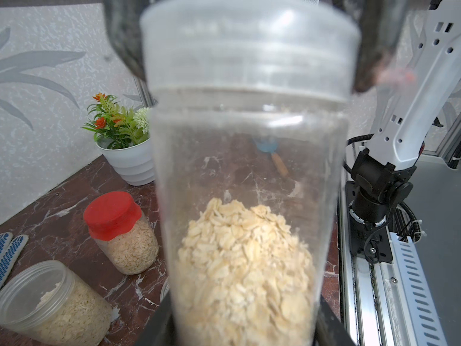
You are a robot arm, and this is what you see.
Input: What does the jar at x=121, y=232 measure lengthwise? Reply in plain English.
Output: Tip to tip, the jar at x=121, y=232 measures about 13.7 centimeters.
